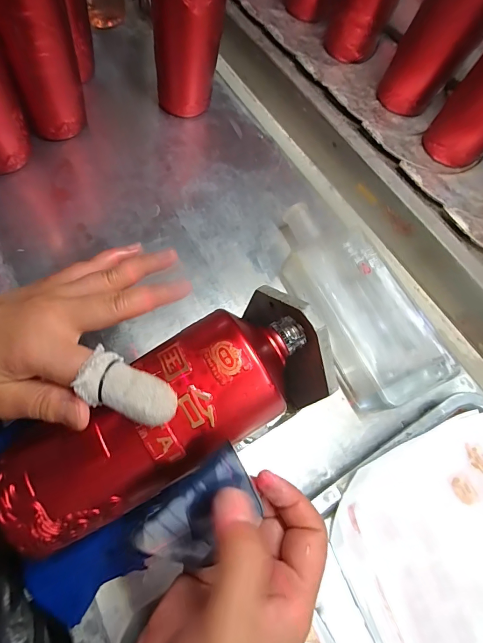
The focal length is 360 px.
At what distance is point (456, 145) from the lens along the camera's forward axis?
463mm

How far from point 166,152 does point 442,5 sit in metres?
0.365

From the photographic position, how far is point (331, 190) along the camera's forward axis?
0.528 meters

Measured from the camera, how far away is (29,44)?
1.016ft

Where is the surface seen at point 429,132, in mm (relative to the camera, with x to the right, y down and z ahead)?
(252, -260, 492)

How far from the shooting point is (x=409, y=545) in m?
0.342

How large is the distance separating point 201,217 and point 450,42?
1.199 feet

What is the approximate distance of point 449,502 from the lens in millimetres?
359

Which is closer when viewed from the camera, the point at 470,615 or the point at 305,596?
the point at 305,596

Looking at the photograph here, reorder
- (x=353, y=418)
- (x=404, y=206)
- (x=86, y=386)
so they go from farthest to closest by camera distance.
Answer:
(x=404, y=206)
(x=353, y=418)
(x=86, y=386)

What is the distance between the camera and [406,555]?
1.115ft

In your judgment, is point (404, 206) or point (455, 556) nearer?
point (455, 556)

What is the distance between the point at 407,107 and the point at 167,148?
0.342m

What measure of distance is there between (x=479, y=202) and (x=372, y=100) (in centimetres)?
20.4

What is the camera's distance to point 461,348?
462 mm

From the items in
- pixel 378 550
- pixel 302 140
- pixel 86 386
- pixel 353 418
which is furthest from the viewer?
pixel 302 140

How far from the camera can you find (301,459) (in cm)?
36.0

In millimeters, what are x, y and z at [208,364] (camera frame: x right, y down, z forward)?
(-21, 24, 221)

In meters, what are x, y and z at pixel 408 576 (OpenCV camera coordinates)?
(0.132, 0.204, 0.336)

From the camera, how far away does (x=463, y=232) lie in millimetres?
449

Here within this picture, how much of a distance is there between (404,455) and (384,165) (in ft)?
1.096

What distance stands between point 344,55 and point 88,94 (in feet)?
1.287

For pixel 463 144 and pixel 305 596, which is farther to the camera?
pixel 463 144
